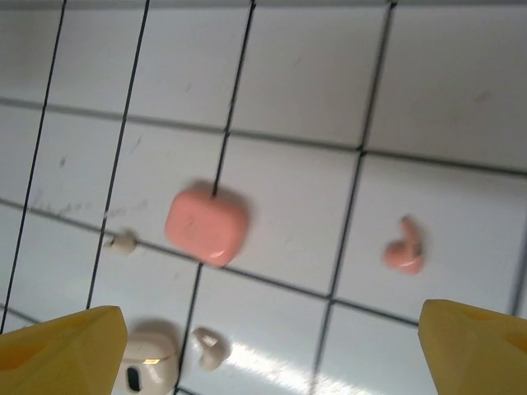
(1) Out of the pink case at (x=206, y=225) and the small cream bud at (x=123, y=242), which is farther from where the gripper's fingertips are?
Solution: the small cream bud
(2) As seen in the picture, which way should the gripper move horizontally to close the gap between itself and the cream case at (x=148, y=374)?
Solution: left
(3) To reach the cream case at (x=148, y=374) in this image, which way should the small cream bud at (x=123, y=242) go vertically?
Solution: down
